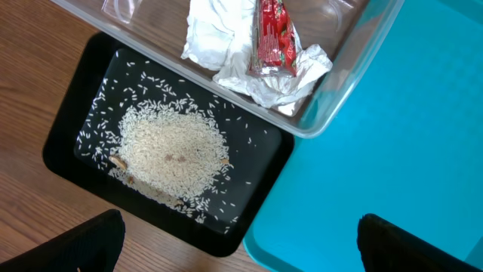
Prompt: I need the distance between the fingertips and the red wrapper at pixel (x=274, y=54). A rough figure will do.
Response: 21 centimetres, roughly.

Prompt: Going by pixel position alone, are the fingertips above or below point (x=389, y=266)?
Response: In the image, the fingertips are above point (x=389, y=266).

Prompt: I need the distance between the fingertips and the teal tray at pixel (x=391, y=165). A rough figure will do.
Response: 30 centimetres, roughly.

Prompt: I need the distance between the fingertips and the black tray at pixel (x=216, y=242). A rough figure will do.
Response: 26 centimetres, roughly.

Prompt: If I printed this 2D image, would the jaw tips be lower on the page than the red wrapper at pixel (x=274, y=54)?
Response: Yes.

